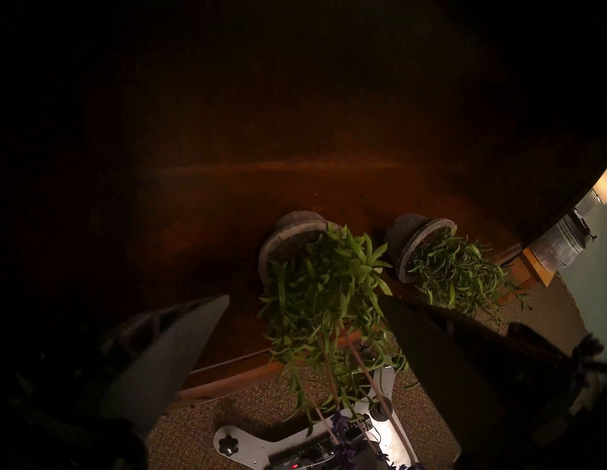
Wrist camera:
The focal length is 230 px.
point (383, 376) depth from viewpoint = 87.2 cm
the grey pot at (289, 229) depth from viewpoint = 20.4 cm
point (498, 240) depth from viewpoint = 47.1 cm
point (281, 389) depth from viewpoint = 82.7 cm
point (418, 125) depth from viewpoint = 44.9 cm
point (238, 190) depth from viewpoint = 33.7 cm
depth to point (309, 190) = 38.1 cm
